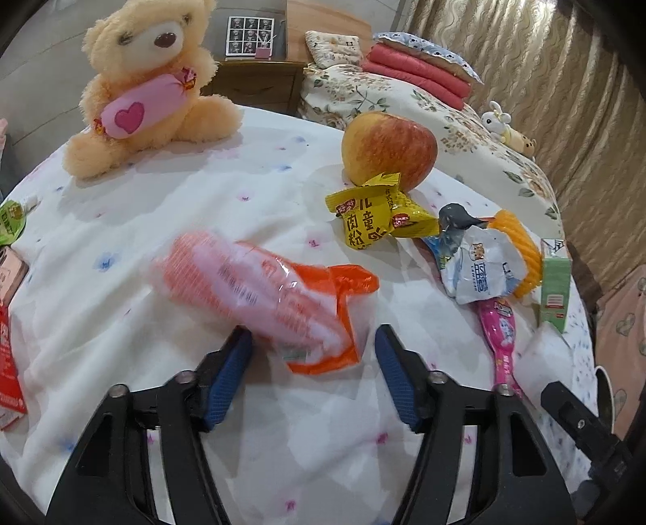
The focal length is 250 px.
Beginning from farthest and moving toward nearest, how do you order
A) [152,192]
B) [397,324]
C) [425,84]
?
[425,84], [152,192], [397,324]

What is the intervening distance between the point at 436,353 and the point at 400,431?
2.13 inches

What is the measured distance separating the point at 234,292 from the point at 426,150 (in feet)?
0.61

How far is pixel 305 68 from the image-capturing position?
0.95m

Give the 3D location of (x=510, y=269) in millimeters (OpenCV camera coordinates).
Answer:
(141, 3, 134)

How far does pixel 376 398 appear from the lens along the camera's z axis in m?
0.11

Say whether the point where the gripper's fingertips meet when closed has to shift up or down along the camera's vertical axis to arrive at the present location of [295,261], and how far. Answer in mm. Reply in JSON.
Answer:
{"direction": "up", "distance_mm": 38}

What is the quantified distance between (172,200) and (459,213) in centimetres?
21.8

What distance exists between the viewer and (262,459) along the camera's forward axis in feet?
0.27

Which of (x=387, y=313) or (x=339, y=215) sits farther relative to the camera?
(x=339, y=215)

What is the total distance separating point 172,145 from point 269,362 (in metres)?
0.25

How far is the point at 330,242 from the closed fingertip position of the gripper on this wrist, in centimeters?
6.7

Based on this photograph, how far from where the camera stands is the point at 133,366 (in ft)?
0.30

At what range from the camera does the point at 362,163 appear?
197 millimetres

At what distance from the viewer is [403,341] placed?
134 millimetres

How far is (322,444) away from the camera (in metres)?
0.09

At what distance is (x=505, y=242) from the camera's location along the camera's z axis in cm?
13.4

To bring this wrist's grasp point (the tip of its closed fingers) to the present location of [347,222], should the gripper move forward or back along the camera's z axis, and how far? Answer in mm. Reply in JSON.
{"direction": "forward", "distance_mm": 40}

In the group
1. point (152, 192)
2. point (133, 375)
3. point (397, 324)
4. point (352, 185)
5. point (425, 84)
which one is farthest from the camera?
point (425, 84)

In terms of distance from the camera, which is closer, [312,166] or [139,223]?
[139,223]

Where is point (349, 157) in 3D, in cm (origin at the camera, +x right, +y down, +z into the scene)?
(3.4, -9.5, 20.4)

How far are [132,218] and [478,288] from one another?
0.836 feet

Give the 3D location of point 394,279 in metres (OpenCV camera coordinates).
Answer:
(0.057, 0.009, 0.163)

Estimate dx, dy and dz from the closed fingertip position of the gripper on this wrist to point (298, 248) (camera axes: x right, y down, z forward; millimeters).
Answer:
(-8, -46, 31)

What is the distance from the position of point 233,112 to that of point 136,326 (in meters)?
0.24

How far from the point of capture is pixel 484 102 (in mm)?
1221

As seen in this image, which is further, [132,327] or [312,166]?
[312,166]
